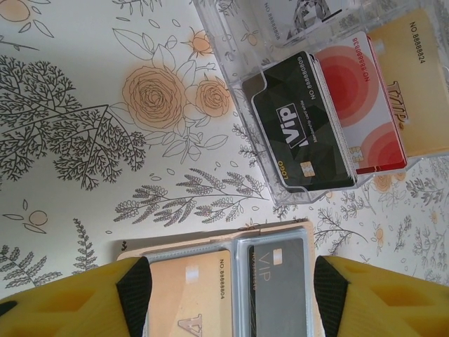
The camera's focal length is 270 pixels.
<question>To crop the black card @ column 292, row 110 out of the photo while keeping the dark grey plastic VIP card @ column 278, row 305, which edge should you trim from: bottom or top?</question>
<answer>Top.</answer>
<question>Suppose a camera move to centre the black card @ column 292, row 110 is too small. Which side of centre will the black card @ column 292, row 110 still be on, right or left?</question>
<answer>Right.</answer>
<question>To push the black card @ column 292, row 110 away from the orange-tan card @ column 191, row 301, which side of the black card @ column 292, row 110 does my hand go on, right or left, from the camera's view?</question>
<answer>Left.</answer>
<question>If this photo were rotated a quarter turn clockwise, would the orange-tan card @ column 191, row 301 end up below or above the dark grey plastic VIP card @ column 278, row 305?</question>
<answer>Above.</answer>
